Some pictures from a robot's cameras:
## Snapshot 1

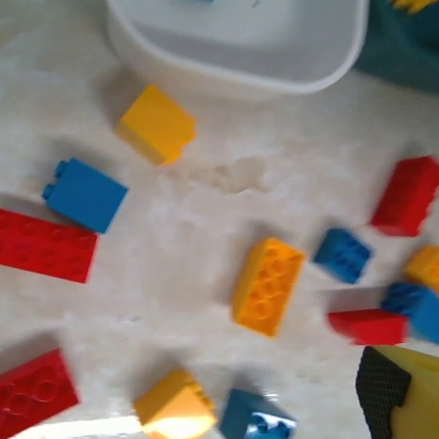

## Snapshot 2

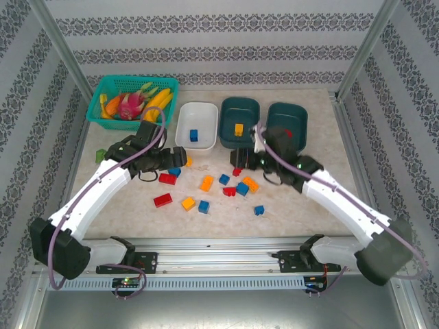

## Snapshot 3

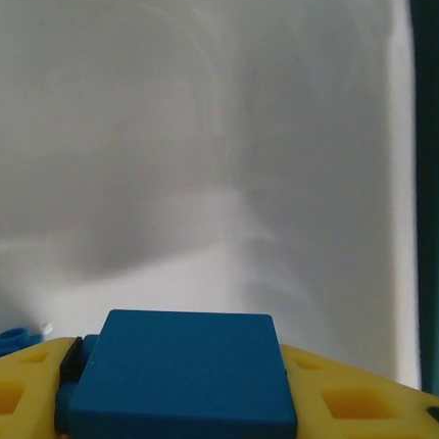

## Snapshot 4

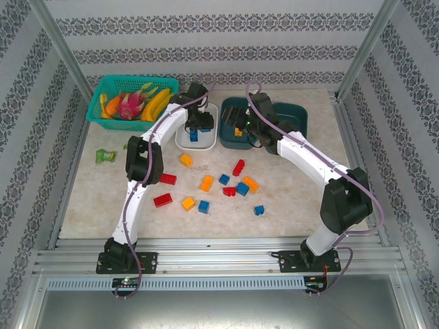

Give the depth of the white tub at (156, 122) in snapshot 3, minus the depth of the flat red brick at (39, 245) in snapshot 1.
-107mm
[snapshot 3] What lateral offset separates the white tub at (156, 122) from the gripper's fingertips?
left by 6mm
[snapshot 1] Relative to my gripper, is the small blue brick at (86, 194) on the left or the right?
left
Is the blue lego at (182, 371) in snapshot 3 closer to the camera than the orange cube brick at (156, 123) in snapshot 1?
yes
